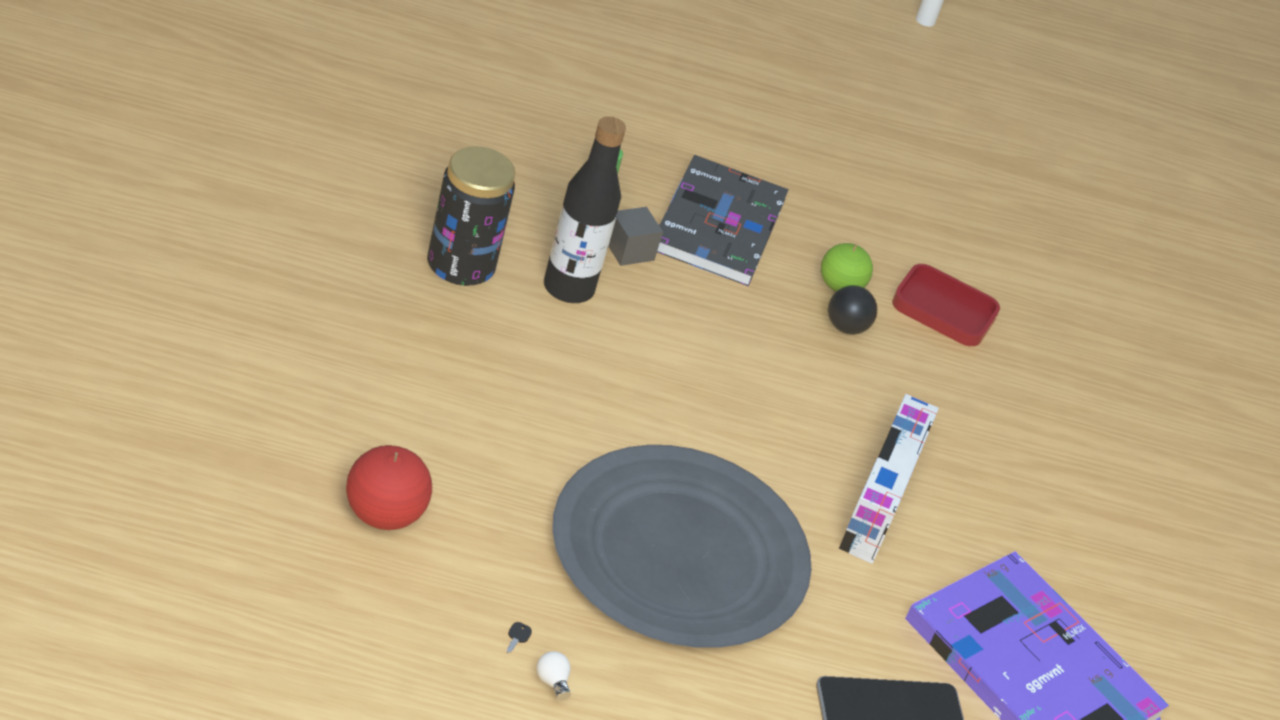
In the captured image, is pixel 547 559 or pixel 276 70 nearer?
pixel 547 559

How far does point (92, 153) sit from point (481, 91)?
0.489 m

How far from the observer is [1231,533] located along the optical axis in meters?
2.442

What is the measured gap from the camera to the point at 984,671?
7.174 feet

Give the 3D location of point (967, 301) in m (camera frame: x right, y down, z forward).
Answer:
(0.387, -0.069, 2.625)

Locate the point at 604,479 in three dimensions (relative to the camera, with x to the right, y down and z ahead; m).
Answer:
(-0.036, 0.122, 2.274)

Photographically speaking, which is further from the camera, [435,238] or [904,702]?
[435,238]

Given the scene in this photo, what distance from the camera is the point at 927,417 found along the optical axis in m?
2.347

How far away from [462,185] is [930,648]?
68.8 centimetres

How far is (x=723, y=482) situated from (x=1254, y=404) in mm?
706

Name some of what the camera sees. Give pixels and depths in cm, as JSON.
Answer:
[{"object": "book", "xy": [1029, 649], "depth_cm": 222.1}, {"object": "bottle", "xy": [587, 219], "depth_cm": 239.1}]

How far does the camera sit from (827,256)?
2.567 m

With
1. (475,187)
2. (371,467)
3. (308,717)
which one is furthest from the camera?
(475,187)

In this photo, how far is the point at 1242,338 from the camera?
2695 millimetres

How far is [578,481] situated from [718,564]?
0.543 ft

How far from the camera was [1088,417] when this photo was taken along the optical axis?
2.528m

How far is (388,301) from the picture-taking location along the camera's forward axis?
7.913 feet

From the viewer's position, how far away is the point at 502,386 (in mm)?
2357
